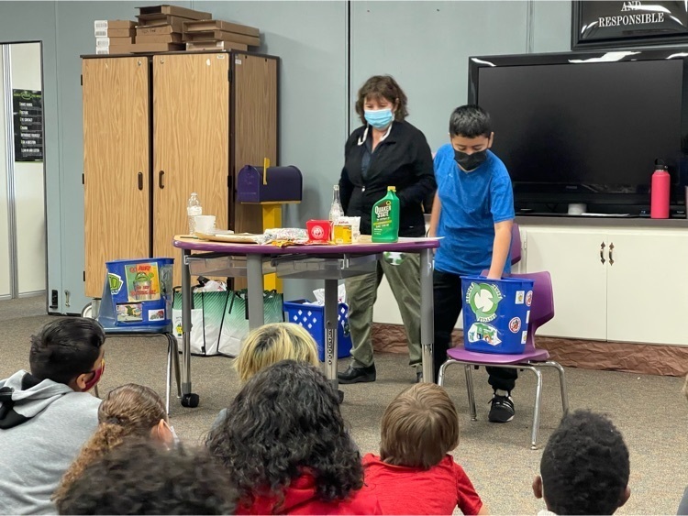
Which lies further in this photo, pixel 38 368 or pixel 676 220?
pixel 676 220

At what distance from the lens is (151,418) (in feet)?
7.25

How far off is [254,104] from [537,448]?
126 inches

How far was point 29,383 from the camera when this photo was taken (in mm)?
2363

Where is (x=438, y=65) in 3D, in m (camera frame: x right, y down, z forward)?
(0.57, -1.16, 5.77)

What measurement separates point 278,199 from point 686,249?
243 centimetres

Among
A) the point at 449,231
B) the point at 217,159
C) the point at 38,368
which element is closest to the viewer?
the point at 38,368

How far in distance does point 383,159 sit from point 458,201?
0.72 metres

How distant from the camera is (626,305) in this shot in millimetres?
5066

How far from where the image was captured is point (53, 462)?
216 centimetres

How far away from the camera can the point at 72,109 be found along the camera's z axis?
692cm

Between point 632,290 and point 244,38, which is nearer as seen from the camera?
point 632,290

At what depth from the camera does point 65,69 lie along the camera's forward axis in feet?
22.7

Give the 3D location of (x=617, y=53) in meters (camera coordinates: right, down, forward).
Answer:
(1.47, -1.10, 5.15)

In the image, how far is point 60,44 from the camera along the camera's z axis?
6910 mm

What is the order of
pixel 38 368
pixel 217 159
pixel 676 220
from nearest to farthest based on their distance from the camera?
pixel 38 368 → pixel 676 220 → pixel 217 159

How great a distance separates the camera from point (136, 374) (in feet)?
16.6

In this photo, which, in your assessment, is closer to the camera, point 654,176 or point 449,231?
point 449,231

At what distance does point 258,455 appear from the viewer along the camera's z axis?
1.59 m

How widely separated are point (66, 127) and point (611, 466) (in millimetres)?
6039

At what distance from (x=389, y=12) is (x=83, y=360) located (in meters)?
3.95

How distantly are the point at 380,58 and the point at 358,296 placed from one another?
5.95ft

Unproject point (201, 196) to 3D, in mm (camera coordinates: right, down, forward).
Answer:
(-895, -385, 6012)
